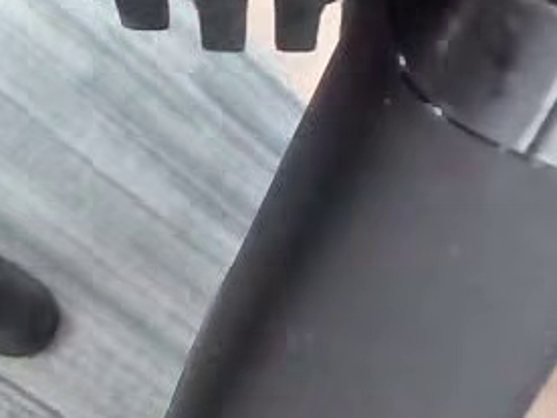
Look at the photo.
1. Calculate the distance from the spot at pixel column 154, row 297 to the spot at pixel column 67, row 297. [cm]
7.8
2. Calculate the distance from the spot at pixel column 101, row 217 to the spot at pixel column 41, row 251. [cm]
6.0
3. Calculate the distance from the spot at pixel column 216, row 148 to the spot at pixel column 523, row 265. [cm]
60.5
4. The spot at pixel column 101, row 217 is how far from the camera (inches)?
23.5
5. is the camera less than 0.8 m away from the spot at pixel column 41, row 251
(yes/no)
Yes
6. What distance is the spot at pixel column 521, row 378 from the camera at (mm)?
52
